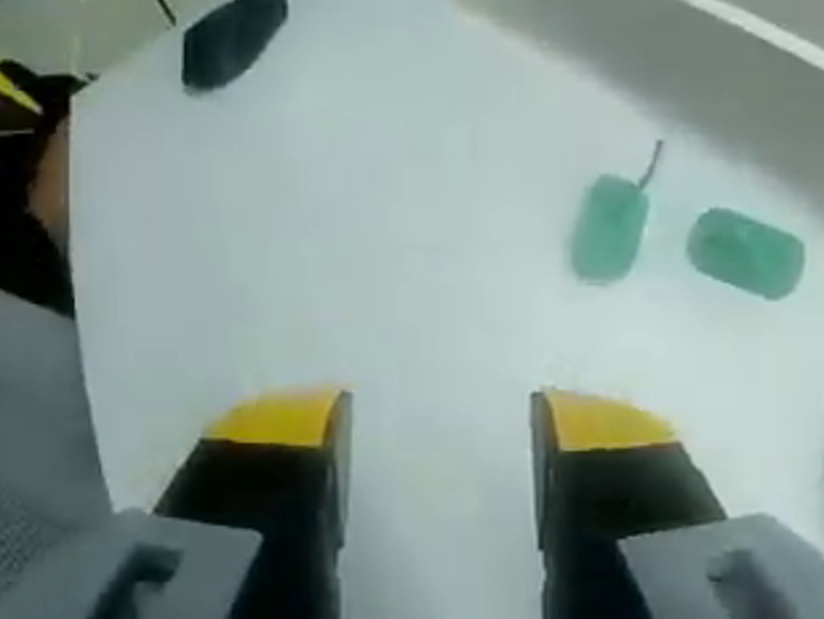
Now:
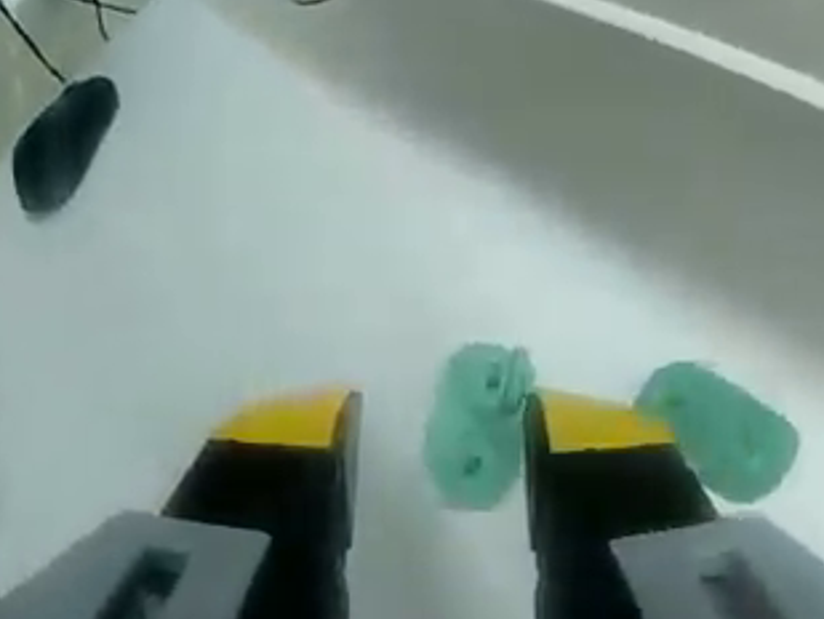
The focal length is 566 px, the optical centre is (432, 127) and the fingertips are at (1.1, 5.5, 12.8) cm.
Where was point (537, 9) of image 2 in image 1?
[671, 6]
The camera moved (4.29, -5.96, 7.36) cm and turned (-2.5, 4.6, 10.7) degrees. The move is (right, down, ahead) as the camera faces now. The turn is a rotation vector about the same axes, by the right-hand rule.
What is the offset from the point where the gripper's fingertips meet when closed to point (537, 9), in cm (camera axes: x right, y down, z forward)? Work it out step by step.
In image 1: (671, 6)
Lens distortion: too large to triangulate
Depth by eye ~ 23.7 cm
Right of the camera ~ 4.5 cm
Down from the camera ~ -5.1 cm
Offset = (right, down, depth) - fingertips = (4.5, -5.1, 23.7) - (1.1, 5.5, 12.8) = (3.4, -10.6, 10.9) cm
Between the fingers? no
